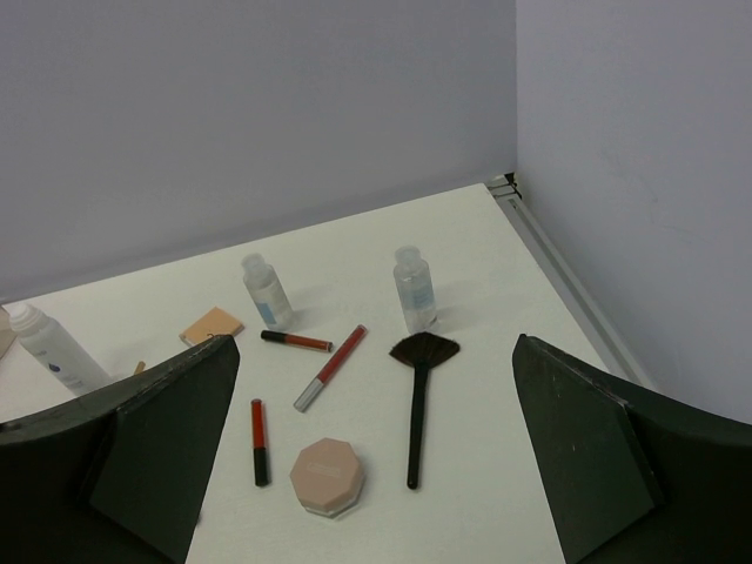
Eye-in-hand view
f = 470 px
If someone wants the gripper to back off from the pink round compact, which way, right or left, should they move it in the camera's view? Right.
If the pink round compact were slid right in the camera's view with the gripper held still, would the two get closer? Yes.
